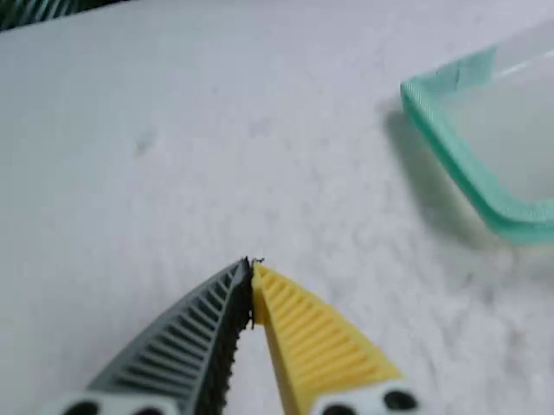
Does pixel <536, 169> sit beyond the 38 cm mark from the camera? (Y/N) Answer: N
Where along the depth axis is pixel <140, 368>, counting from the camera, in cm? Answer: Approx. 8.4 cm
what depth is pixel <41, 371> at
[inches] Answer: Approx. 9.1 in
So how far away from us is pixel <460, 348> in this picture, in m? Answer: Approx. 0.189 m
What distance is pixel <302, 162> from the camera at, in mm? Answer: Approx. 263 mm
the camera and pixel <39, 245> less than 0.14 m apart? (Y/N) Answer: N
